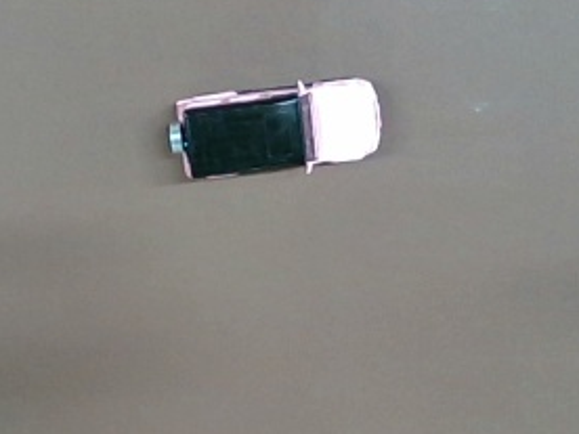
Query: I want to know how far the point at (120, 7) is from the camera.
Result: 0.503 m
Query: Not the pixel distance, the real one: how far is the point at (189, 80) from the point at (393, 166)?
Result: 0.143 m
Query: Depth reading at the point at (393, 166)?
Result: 0.539 m
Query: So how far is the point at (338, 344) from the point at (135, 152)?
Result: 0.189 m
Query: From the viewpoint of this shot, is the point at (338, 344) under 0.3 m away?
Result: No
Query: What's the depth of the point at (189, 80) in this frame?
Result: 0.517 m
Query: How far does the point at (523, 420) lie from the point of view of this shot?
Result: 0.581 m
